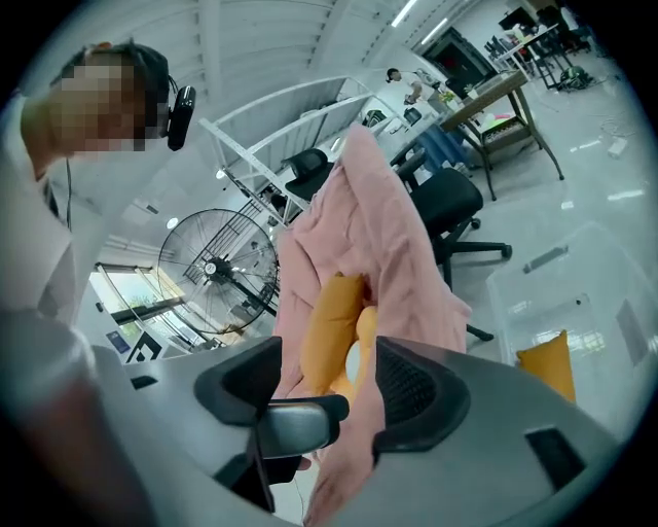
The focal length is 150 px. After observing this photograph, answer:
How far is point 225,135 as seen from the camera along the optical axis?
80.2cm

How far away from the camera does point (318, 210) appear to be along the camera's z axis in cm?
49.4

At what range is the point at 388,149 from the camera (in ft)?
5.580

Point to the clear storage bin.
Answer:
(606, 308)

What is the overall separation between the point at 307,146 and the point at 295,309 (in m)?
1.797

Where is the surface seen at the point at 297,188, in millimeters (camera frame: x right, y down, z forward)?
(-139, -338, 700)

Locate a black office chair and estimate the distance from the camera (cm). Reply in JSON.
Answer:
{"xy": [448, 205], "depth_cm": 47.8}

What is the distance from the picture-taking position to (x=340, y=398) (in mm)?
126

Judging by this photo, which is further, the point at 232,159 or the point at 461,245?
the point at 232,159

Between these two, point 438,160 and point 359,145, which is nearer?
point 359,145

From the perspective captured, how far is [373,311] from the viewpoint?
1.164 feet

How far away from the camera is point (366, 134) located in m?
0.269

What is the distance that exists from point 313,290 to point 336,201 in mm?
368

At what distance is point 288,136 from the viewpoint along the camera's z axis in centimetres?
106.7

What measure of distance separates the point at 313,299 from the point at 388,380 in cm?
56.7

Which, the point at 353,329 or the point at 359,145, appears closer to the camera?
the point at 359,145

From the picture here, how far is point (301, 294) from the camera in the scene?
24.86 inches

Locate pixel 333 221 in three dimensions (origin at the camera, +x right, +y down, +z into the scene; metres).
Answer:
(0.021, -0.115, 0.467)

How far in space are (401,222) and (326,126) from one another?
189.0 cm
